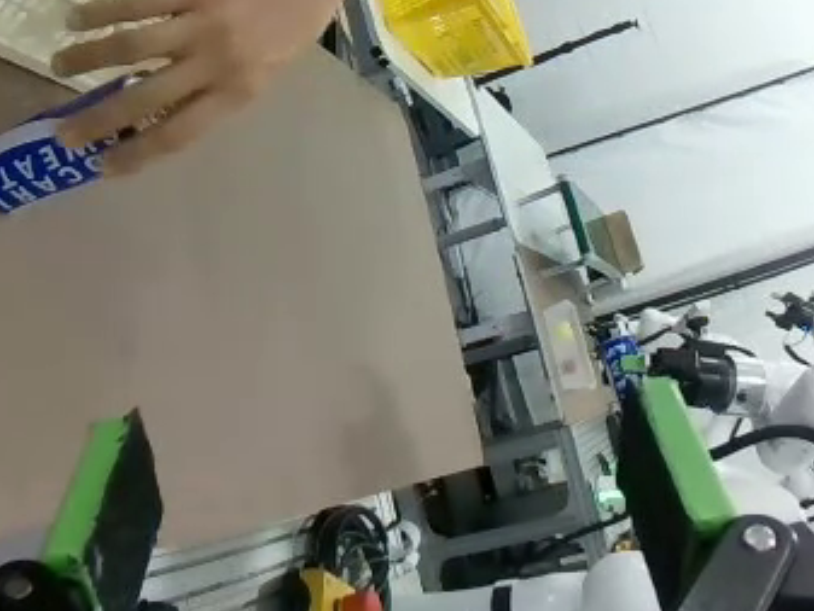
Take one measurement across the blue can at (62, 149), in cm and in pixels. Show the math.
Physical span ≈ 5.2 cm
Endpoints: (46, 113), (79, 188)
Span in the image = √((79 - 46)² + (188 - 113)²) = 82 px
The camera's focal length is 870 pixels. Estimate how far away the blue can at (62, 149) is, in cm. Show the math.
Distance from the camera = focal length · physical span / span in the image = 870 · 5.2 / 82 = 55.2 cm
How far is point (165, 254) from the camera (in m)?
0.708
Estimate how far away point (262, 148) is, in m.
0.935
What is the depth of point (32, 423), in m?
0.512
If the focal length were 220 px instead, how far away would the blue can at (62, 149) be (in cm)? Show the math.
Distance from the camera = focal length · physical span / span in the image = 220 · 5.2 / 82 = 14.0 cm
